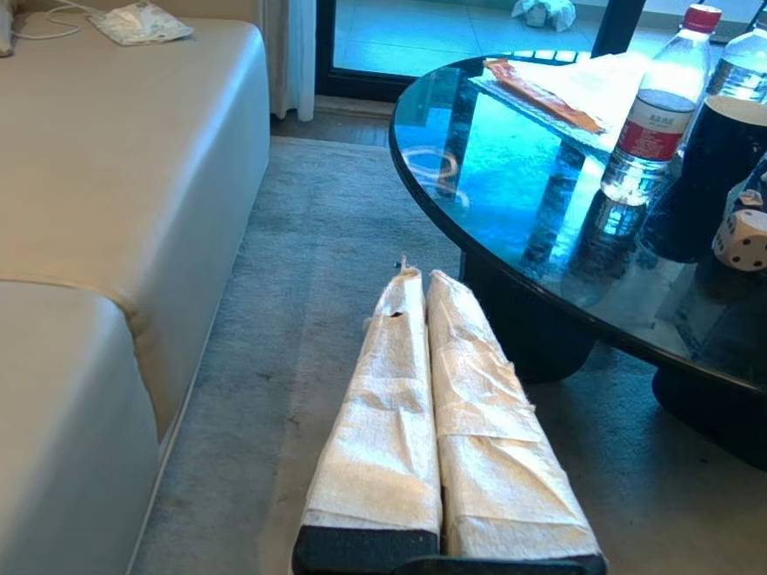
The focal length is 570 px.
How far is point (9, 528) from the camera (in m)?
0.346
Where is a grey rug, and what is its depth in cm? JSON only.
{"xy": [738, 542], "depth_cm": 85.1}
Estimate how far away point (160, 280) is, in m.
0.577
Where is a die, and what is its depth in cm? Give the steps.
Pixel: (750, 240)
Edges: (735, 269), (764, 212)
Apparent span = √((764 - 735)² + (269 - 212)²) = 64 px
Actual span ≈ 6.6 cm
Distance from the camera = focal length × actual span / apparent span = 570 × 6.6 / 64 = 58.8 cm
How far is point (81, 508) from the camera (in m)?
0.443
